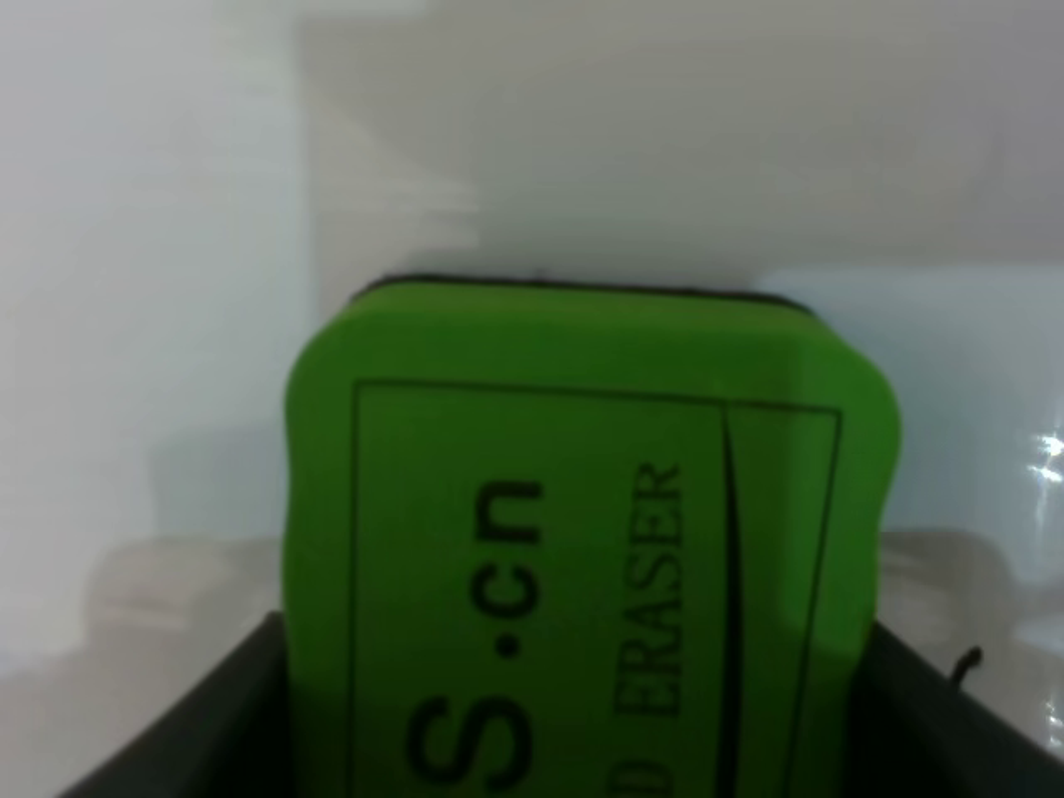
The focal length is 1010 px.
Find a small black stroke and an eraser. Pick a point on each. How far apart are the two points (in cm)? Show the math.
Small black stroke: pixel (968, 667), depth ~ 12.8 cm
Eraser: pixel (591, 551), depth ~ 9.8 cm
Difference in the image plane ~ 5.3 cm
Depth difference = 12.8 - 9.8 = 3.0 cm
Total distance = sqrt(difference in the image plane**2 + depth difference**2) = sqrt(5.3**2 + 3.0**2) = 6.1 cm
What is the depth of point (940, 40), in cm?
10.2
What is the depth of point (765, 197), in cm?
10.7
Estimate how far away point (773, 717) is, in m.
0.102
